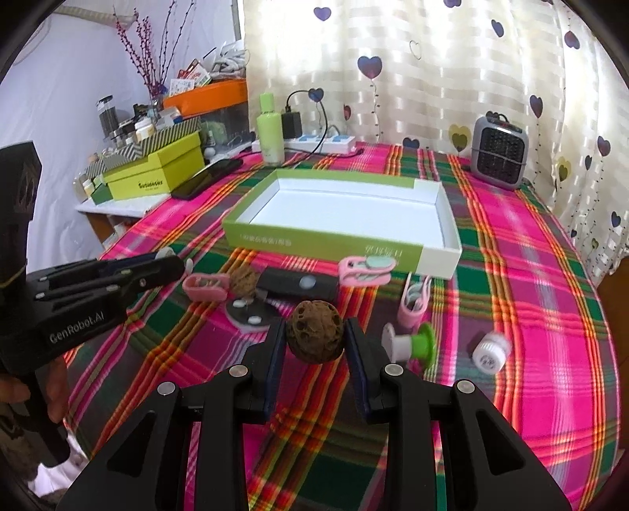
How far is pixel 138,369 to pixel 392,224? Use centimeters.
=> 30.7 cm
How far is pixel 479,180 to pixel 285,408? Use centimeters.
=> 49.8 cm
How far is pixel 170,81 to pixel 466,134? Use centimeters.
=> 84.9 cm
